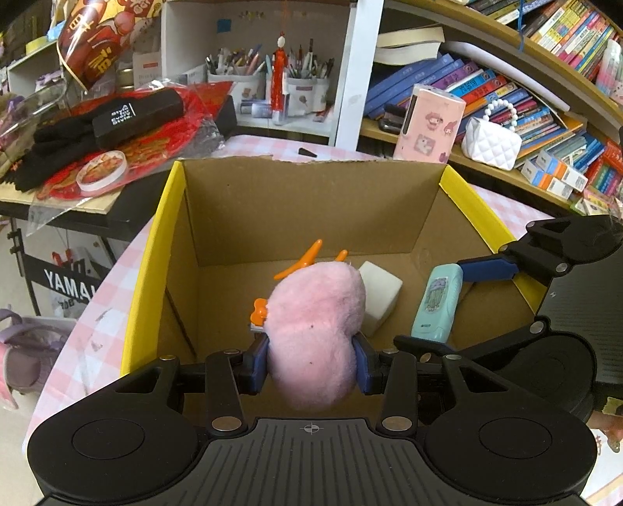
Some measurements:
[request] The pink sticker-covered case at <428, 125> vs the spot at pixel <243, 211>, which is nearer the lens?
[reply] spot at pixel <243, 211>
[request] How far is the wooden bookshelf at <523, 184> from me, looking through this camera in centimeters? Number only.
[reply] 48
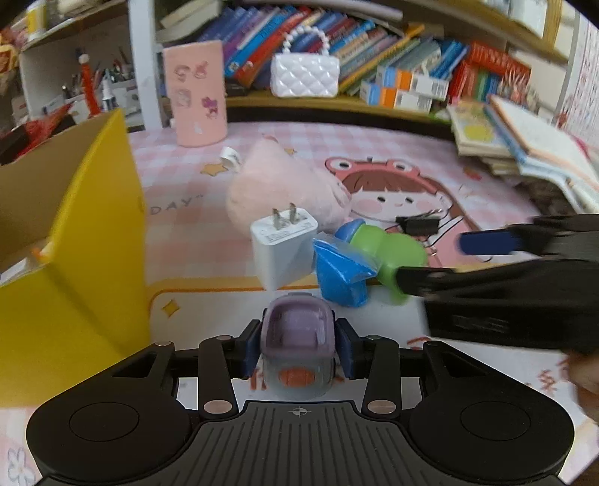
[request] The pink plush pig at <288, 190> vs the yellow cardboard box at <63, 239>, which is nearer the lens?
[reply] yellow cardboard box
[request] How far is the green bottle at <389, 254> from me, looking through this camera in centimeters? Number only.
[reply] 19
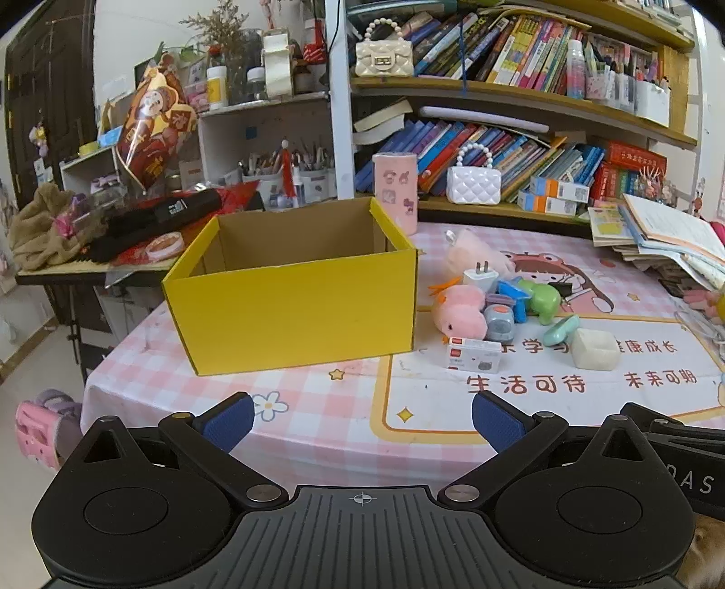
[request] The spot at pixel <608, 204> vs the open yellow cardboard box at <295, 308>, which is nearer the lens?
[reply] open yellow cardboard box at <295, 308>
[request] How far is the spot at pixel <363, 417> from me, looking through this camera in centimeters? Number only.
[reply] 29
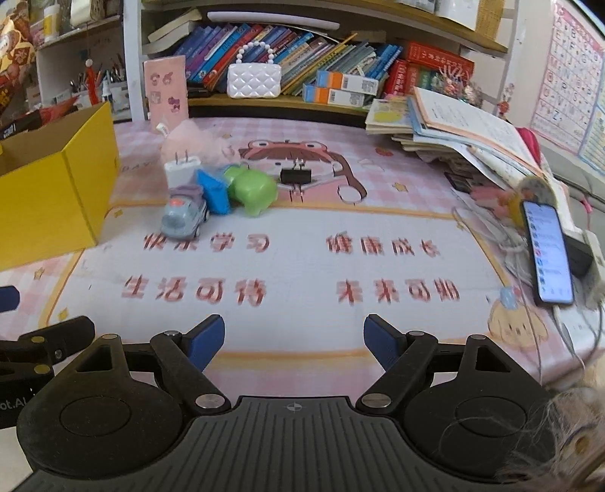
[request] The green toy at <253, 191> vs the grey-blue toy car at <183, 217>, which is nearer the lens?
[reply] grey-blue toy car
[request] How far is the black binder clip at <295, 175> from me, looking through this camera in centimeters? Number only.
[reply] 37
